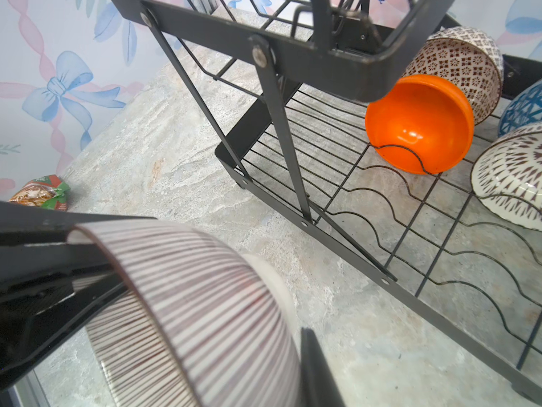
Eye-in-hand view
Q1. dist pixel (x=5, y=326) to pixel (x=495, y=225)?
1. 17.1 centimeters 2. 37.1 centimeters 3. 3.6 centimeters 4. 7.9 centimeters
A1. 2

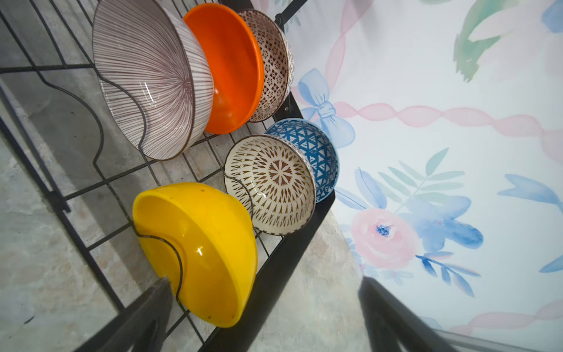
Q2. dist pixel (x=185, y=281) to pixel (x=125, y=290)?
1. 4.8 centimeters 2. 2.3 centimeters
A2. 1

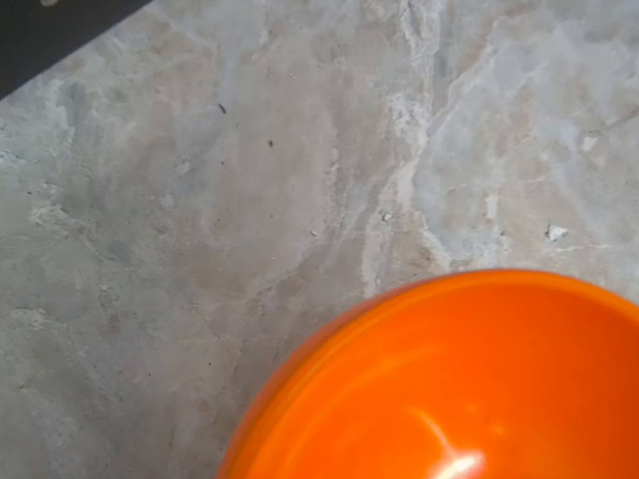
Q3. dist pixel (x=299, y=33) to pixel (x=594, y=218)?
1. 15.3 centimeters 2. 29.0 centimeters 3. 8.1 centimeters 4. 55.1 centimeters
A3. 1

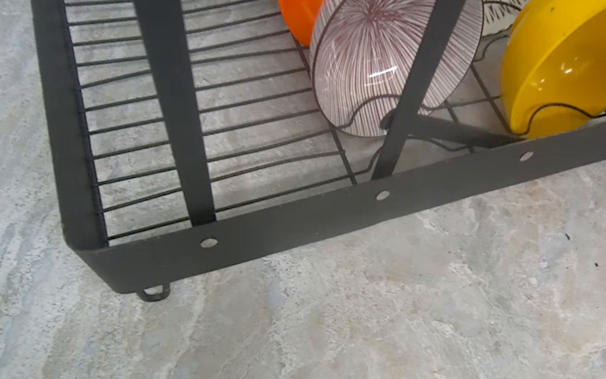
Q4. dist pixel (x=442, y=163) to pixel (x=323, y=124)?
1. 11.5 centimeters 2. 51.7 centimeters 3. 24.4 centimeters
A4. 1

